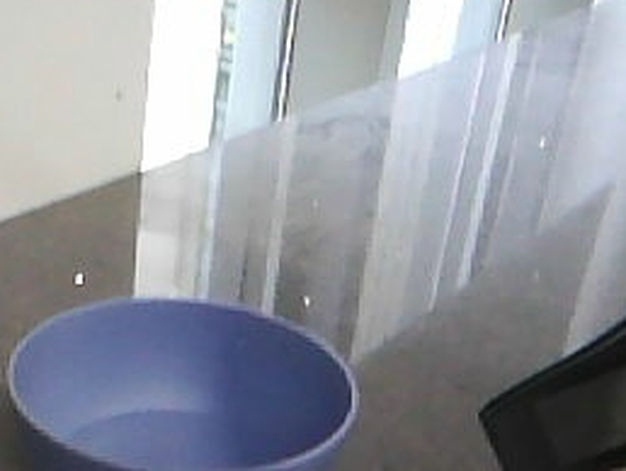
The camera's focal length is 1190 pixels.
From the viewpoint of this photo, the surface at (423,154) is one hundred centimetres away.
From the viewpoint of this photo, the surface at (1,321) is sixty-five centimetres away.
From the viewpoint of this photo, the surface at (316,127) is one hundred two centimetres away.
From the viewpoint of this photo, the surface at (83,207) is eighty centimetres away.
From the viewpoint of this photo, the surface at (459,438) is sixty-one centimetres away.
